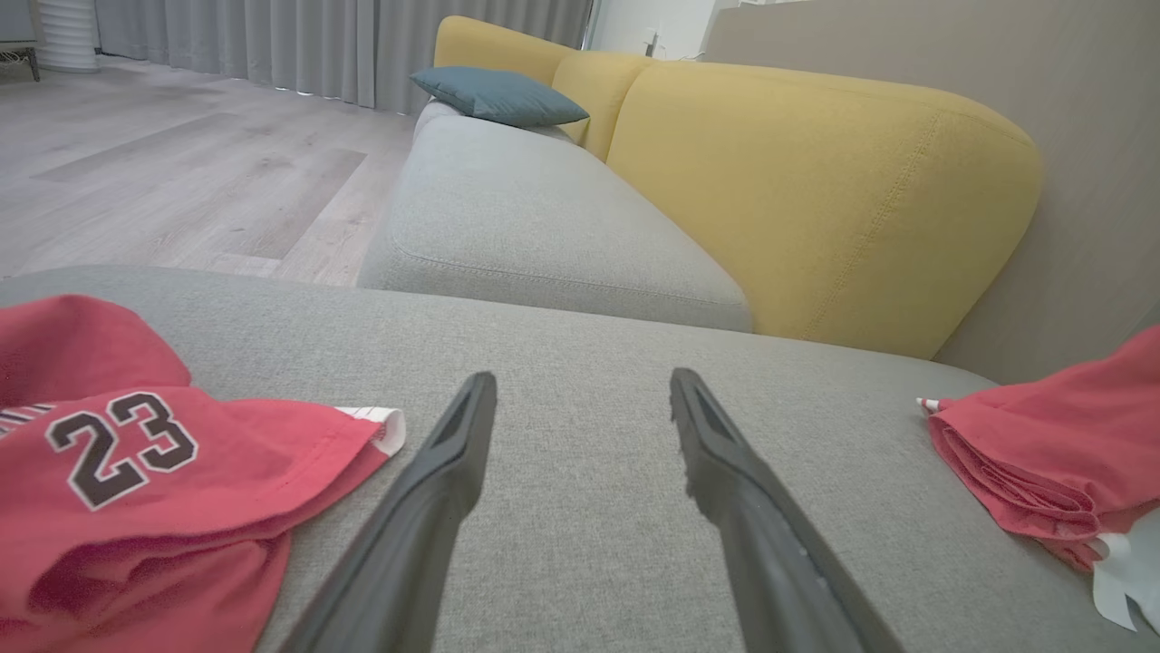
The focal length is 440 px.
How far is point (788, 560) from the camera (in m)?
0.06
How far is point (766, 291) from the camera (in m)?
0.72
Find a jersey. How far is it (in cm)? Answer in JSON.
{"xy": [136, 491], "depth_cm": 13.7}
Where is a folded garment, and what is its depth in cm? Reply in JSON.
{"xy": [1042, 463], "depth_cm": 29.3}
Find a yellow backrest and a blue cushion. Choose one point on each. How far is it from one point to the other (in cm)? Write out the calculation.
Yellow backrest: pixel (816, 191), depth ≈ 64.8 cm
Blue cushion: pixel (493, 96), depth ≈ 143.3 cm
Gap across the image ≈ 86.6 cm
Depth gap = 143.3 − 64.8 = 78.5 cm
Distance = √(gap across the image² + depth gap²) = √(86.6² + 78.5²) = 116.9 cm
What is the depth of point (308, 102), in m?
2.73
